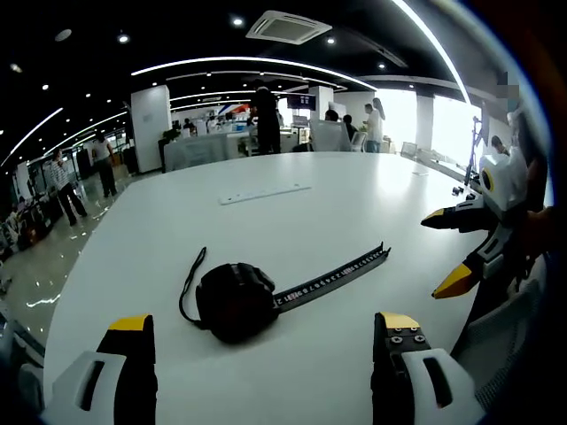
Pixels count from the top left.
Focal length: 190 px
Comparing the spot at (410, 199) and the spot at (246, 337), the smaller distance from the camera belongs to the spot at (246, 337).
Along the camera's viewing axis, the spot at (247, 345) is 185 mm out.
Along the optical axis, the spot at (254, 219) is offset behind the spot at (282, 381) by 285 mm.
The spot at (174, 177) has a depth from the camera of 776 mm.
